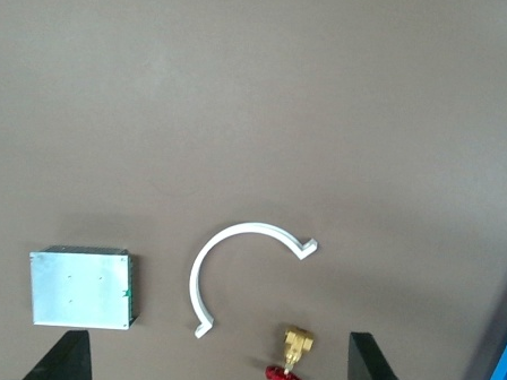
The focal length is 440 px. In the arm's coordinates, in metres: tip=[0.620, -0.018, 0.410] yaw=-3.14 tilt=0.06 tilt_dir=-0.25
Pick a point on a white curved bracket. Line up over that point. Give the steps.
White curved bracket: pixel (302, 250)
Where the gripper would land: (258, 214)
Error right in the image ≈ 0.057 m
Error up in the image ≈ -0.044 m
Image right, in the arm's axes = (cos(yaw), sin(yaw)) = (cos(-3.14), sin(-3.14)) = (-1.000, -0.002)
Image up, in the arm's axes = (-sin(yaw), cos(yaw)) = (0.002, -1.000)
Move = error right × image right + error up × image up = 0.057 × (-1.000, -0.002) + (-0.044) × (0.002, -1.000) = (-0.057, 0.044) m
New position = tip + move = (0.620, -0.018) + (-0.057, 0.044) = (0.563, 0.026) m
Length of the move = √((-0.057)² + 0.044²) = 0.072 m
Lined up to begin with (within 0.02 m)? 0.072 ≥ 0.02, so no
